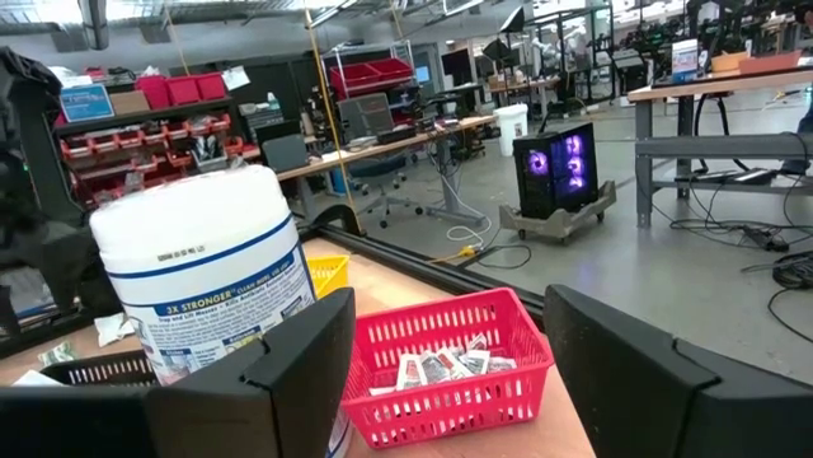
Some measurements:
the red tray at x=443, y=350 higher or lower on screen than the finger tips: lower
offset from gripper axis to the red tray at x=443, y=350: right by 2.1 cm and down by 16.2 cm
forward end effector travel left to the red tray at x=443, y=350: 19.6 cm
